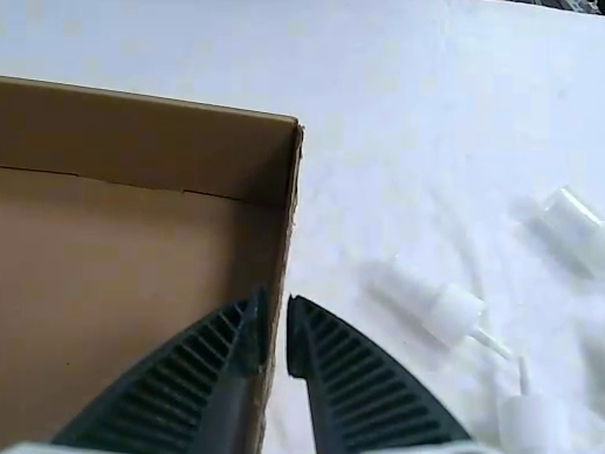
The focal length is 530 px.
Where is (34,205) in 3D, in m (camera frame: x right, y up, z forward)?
(-0.119, 0.010, 0.235)

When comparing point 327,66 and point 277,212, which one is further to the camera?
point 327,66

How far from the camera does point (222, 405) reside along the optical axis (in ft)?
0.337

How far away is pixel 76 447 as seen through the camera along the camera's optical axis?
0.267ft

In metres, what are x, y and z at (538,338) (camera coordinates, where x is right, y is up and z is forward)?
(0.099, -0.047, 0.222)

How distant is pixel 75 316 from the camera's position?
205 mm

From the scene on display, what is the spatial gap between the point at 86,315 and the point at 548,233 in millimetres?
212

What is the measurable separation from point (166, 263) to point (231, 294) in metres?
0.031

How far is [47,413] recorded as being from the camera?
182 mm

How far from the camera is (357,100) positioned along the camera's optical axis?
0.307 meters

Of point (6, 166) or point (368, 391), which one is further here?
point (6, 166)

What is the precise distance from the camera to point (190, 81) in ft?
0.998

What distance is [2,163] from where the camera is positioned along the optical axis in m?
0.242

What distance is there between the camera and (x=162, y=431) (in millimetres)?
88

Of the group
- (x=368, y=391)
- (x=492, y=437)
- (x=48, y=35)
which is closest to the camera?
(x=368, y=391)

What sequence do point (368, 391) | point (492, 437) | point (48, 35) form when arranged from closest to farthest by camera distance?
point (368, 391)
point (492, 437)
point (48, 35)

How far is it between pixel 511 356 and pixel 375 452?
15.3 centimetres

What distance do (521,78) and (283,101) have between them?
0.153 m

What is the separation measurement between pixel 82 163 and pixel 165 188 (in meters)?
0.038

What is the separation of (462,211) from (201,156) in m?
0.130

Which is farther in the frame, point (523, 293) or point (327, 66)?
point (327, 66)

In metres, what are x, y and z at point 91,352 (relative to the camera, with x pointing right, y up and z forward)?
(-0.078, -0.047, 0.197)

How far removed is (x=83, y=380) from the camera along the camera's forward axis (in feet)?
0.623
